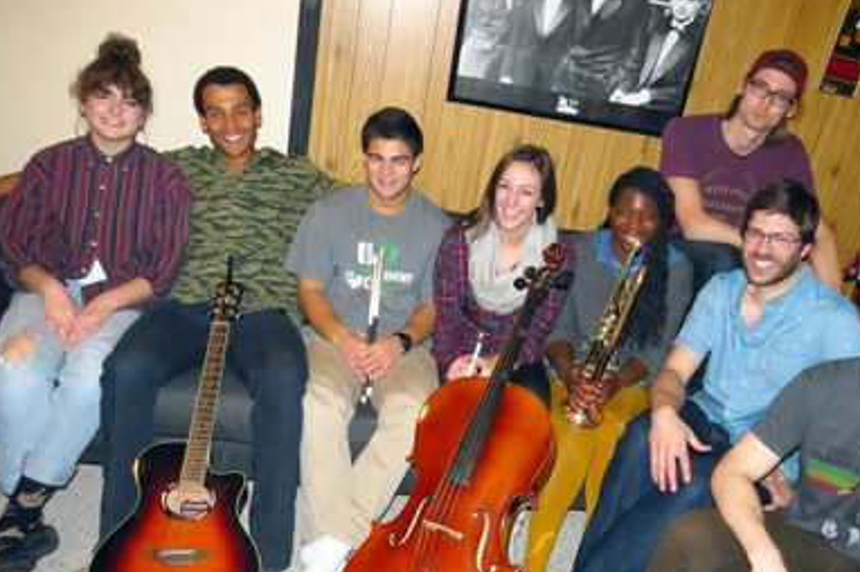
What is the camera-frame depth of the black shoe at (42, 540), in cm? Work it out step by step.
Edge pixels: (40, 519), (40, 560)
Physical span parallel to the image plane ≈ 12.3 cm
Apparent span = 560 − 519 = 41 px
Focal length ≈ 670 px
Depth = focal length × physical span / apparent span = 670 × 12.3 / 41 = 201.0 cm
